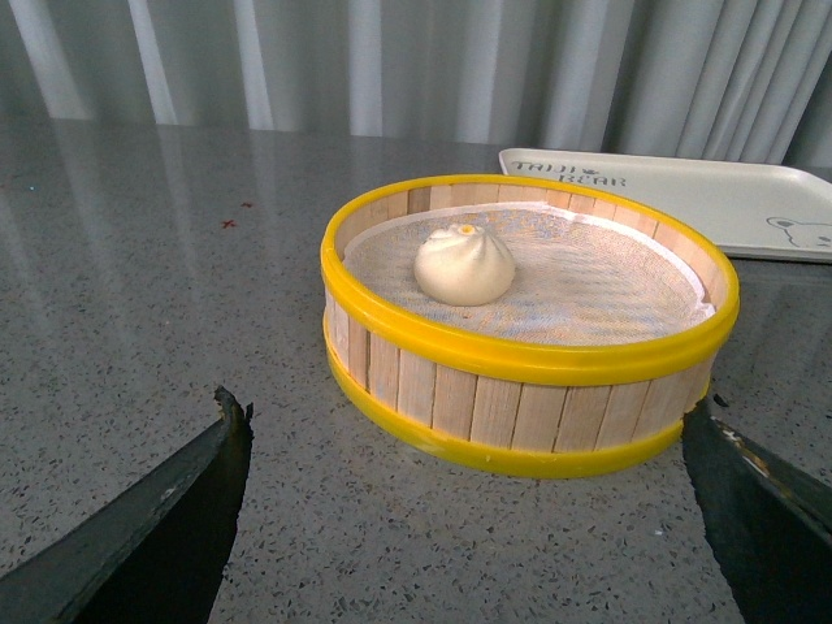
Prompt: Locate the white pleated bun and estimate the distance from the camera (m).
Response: x=464, y=267, 0.28 m

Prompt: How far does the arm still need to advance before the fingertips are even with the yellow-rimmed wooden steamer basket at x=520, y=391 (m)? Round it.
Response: 0.08

